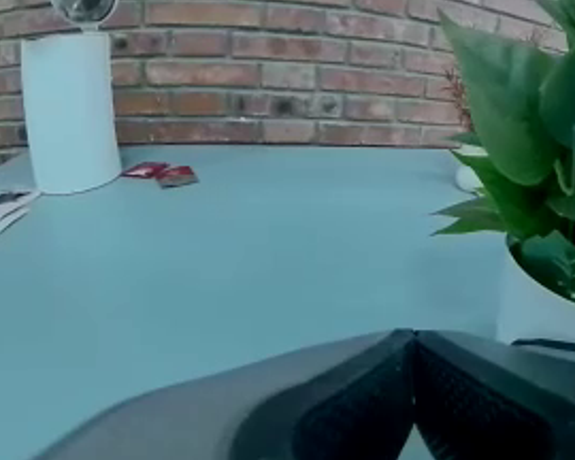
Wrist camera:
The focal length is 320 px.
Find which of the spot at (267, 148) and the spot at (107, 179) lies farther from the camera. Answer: the spot at (267, 148)
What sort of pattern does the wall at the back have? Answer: It has rows of reddish bricks separated by paler mortar lines.
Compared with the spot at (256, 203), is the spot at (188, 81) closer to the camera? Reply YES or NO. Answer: NO
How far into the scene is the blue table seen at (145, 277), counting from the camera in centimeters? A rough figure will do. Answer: roughly 31 centimeters
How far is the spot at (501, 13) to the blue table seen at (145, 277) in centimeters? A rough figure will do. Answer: roughly 82 centimeters
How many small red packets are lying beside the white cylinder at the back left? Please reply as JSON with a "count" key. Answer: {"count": 2}
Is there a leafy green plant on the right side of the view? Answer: Yes, a plant with broad green leaves is on the right.
